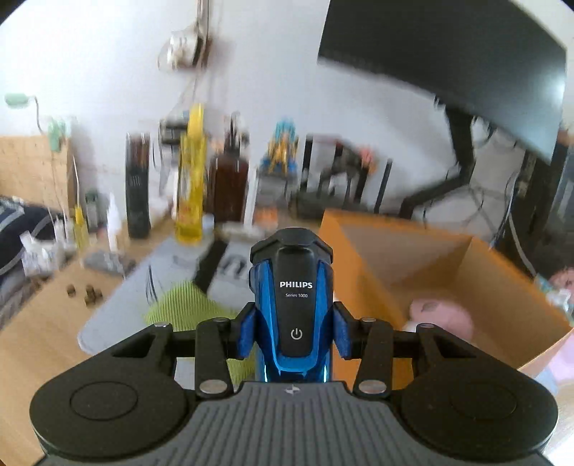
How far does the spot at <235, 18> sit from the spot at <280, 123>?
Options: 20.9 centimetres | 42.1 centimetres | 10.3 centimetres
42.1 centimetres
Tell me: the spot at <235, 18> or the spot at <204, 348>, which is nearer the camera?
Options: the spot at <235, 18> | the spot at <204, 348>
the spot at <204, 348>
Who is nearer to the camera, the spot at <426, 48> or the spot at <104, 72>?
Options: the spot at <104, 72> | the spot at <426, 48>
the spot at <426, 48>
What's the camera depth reading for the spot at <297, 103>?
Options: 62.4 centimetres | 32.4 centimetres
62.4 centimetres
From where this photo was taken, how far away is the spot at <280, 123>?
Options: 43.9 centimetres | 141.8 centimetres | 64.9 centimetres | 96.0 centimetres
43.9 centimetres
Looking at this photo, what's the depth of the spot at <459, 355>?
Options: 5.0 centimetres | 10.6 centimetres | 7.3 centimetres | 3.5 centimetres
7.3 centimetres
